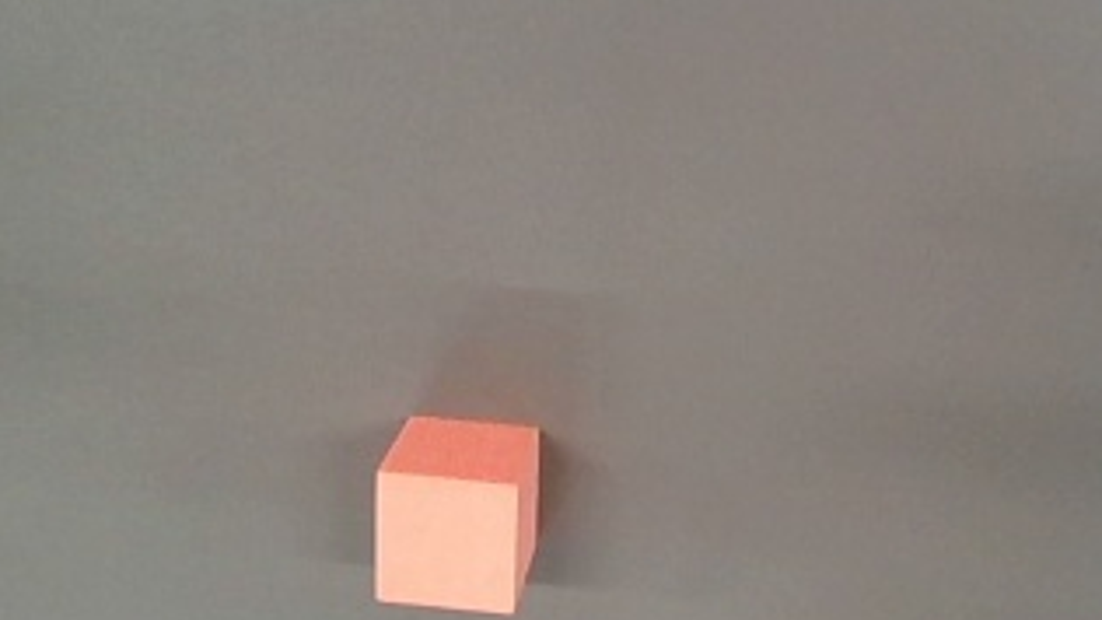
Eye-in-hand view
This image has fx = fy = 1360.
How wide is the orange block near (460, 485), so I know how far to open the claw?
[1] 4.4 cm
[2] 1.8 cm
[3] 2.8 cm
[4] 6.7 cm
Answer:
4
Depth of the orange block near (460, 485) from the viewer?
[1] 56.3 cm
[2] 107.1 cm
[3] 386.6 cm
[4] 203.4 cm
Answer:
1
